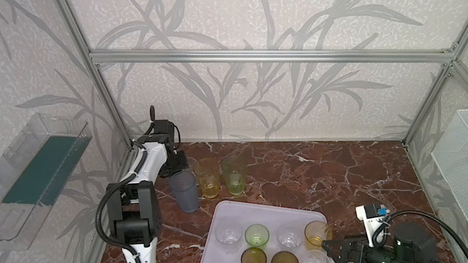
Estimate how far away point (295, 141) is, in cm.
125.3
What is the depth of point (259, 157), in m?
1.187
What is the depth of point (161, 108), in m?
1.152
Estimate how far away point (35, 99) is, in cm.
76.0
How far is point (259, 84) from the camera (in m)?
1.079
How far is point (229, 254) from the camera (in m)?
0.922
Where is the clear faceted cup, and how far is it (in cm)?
(229, 235), 95.2 cm
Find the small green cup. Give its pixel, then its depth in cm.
(256, 234), 93.0 cm
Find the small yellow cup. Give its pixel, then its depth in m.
(313, 236), 0.929 m
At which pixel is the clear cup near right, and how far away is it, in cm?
(289, 237), 95.5 cm
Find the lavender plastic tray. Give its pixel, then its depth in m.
(255, 242), 0.938 m
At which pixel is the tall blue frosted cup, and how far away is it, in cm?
(185, 189), 91.5 cm
